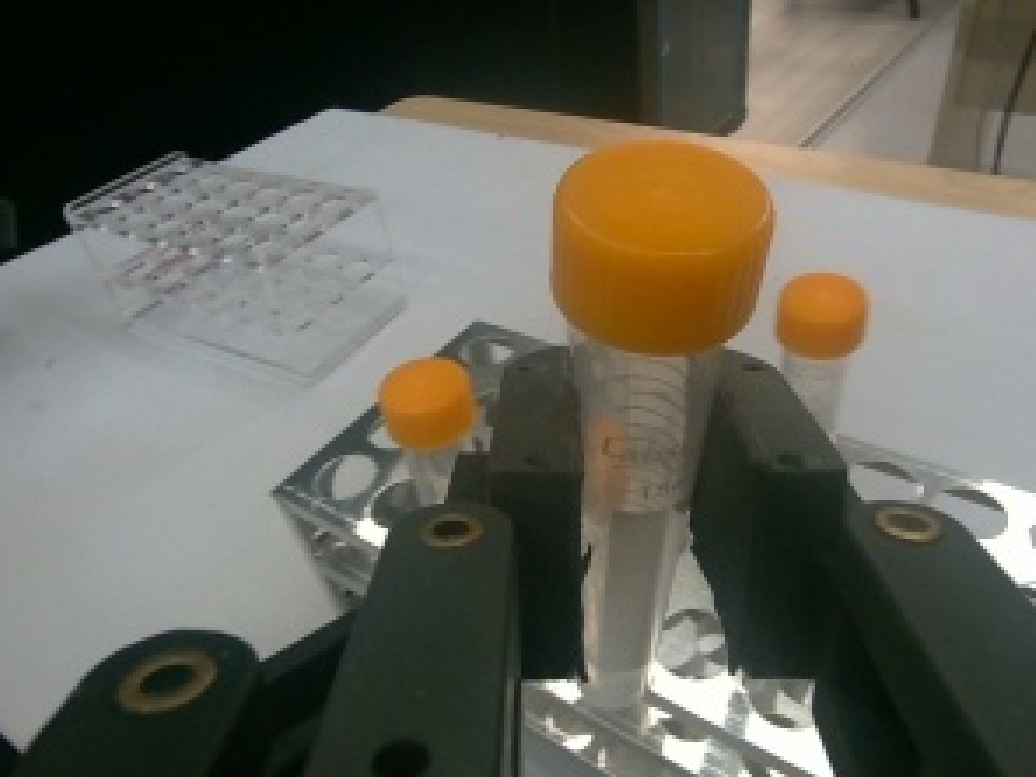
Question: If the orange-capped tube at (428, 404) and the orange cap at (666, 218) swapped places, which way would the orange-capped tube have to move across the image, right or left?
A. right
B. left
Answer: A

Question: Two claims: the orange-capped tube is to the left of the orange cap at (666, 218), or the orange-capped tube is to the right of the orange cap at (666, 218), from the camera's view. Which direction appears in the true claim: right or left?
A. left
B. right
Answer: A

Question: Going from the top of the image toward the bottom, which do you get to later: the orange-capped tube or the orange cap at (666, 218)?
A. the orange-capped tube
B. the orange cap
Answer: A

